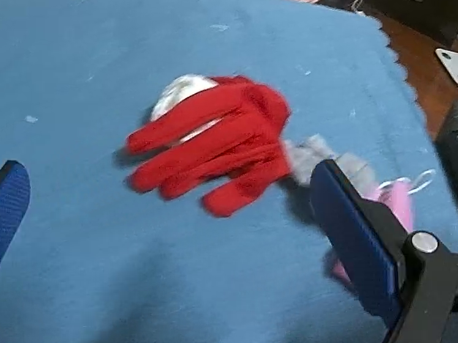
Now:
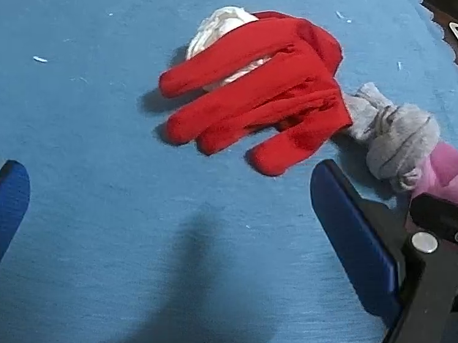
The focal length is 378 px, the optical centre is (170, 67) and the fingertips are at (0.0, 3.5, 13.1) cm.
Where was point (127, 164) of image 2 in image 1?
[98, 209]
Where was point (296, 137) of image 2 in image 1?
[242, 185]
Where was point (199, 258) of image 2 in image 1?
[155, 282]
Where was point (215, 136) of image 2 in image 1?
[173, 185]
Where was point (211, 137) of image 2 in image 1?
[170, 186]
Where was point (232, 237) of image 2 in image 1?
[184, 267]
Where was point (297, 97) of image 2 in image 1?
[243, 152]
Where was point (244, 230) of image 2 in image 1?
[194, 261]
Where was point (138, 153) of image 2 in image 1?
[108, 199]
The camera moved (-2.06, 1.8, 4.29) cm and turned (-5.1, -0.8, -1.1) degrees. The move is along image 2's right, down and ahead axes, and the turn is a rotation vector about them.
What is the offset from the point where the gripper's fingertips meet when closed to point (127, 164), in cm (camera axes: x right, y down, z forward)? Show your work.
Match in image 1: (98, 209)
Lens distortion: too large to triangulate
Depth by eye ≈ 18.2 cm
Right of the camera = (x − centre x) × depth ÷ focal length = (127 − 170) × 18.2 ÷ 378 = -2.1 cm
Down from the camera = (y − centre y) × depth ÷ focal length = (164 − 67) × 18.2 ÷ 378 = 4.7 cm
Offset = (right, down, depth) − fingertips = (-2.1, 4.7, 18.2) − (0.0, 3.5, 13.1) = (-2.1, 1.2, 5.1) cm
Between the fingers? no
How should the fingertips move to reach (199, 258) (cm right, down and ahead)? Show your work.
Match in image 1: (155, 282)
Lens distortion: too large to triangulate
Depth by eye ≈ 14.9 cm
Right of the camera ≈ 1.3 cm
Down from the camera ≈ 8.3 cm
Offset = (right, down, depth) − fingertips = (1.3, 8.3, 14.9) − (0.0, 3.5, 13.1) = (1.3, 4.8, 1.8) cm
Between the fingers? no
